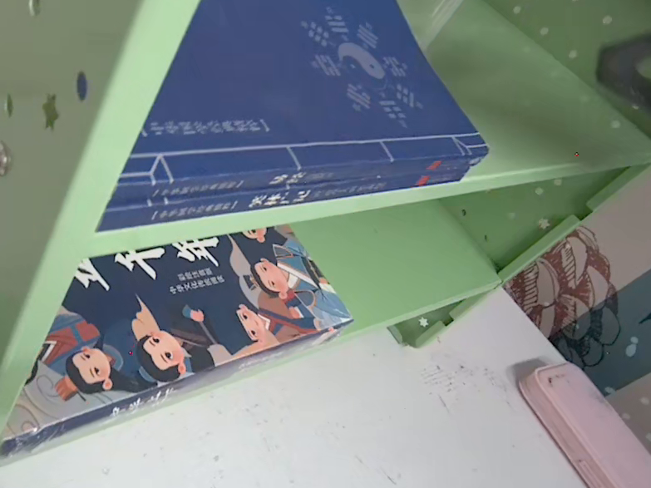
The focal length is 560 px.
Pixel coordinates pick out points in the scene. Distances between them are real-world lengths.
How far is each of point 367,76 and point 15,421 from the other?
0.197 metres

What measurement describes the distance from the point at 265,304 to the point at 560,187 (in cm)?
32.1

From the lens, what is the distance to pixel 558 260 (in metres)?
0.889

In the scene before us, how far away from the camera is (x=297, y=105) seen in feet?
0.657

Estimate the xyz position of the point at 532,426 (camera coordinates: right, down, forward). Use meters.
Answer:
(0.200, 0.179, 0.705)

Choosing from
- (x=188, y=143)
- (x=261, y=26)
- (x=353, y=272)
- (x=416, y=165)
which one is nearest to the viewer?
(x=188, y=143)

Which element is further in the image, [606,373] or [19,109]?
[606,373]

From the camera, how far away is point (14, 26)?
127 millimetres

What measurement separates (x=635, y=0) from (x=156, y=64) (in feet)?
1.636

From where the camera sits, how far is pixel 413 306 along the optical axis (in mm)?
484

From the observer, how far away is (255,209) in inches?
7.26

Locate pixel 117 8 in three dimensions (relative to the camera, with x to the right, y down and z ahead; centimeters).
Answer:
(-3.8, -4.2, 9.9)

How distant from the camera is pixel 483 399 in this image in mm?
685

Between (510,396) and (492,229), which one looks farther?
(510,396)

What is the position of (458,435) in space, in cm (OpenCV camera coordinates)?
(11.5, 17.2, 62.4)

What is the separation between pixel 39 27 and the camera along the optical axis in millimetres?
119

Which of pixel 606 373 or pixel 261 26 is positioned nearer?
pixel 261 26

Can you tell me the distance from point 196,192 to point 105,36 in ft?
0.198

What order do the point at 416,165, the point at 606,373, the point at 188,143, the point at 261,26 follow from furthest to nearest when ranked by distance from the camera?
1. the point at 606,373
2. the point at 416,165
3. the point at 261,26
4. the point at 188,143

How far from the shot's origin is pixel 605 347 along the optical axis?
0.872 metres

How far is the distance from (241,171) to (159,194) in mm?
28

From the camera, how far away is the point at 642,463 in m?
0.716

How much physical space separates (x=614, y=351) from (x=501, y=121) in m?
0.582
